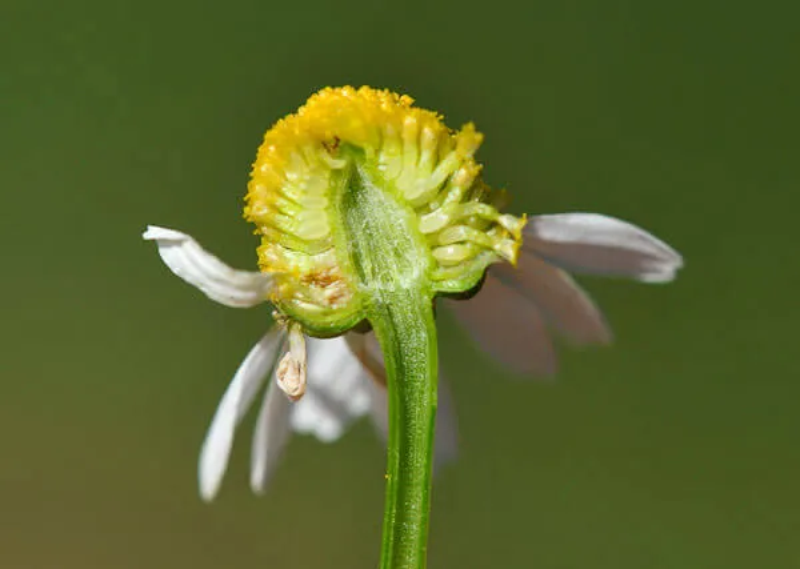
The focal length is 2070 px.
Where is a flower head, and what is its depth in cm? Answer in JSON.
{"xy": [420, 252], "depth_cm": 6.7}
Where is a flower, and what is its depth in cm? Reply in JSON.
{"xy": [360, 357], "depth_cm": 7.6}
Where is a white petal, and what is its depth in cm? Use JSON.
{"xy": [235, 412], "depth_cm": 7.3}
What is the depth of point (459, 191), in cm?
6.9
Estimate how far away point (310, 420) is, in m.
0.09
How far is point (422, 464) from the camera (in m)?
0.06
